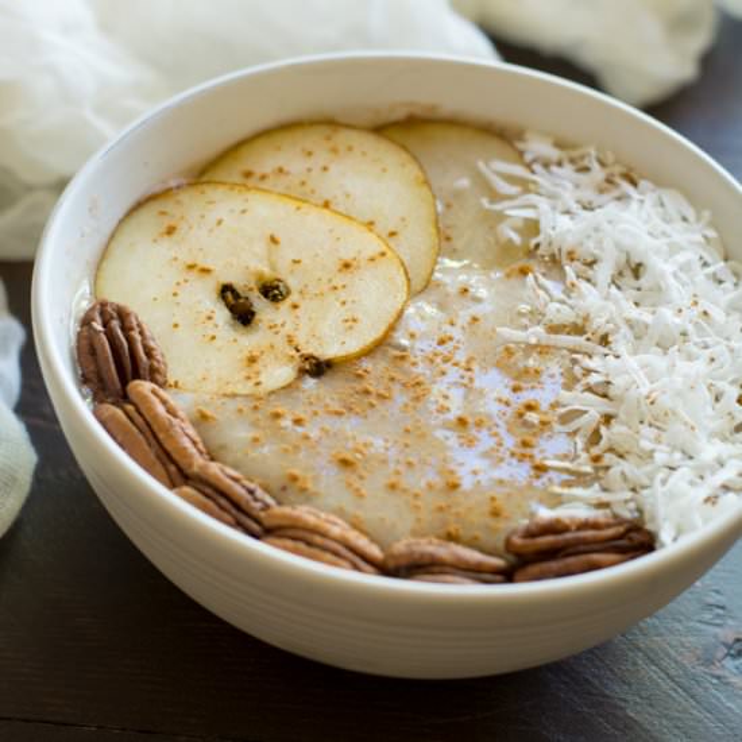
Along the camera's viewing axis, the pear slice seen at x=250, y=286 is 379 millimetres out.
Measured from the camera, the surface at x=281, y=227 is 389 millimetres away.
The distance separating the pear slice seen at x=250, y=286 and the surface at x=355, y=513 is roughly 68 millimetres.
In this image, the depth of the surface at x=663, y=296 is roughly 375 millimetres.
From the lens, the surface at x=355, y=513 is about 335 millimetres away.
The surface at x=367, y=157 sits 414 millimetres from the camera.
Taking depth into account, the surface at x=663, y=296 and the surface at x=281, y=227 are 86 millimetres apart.
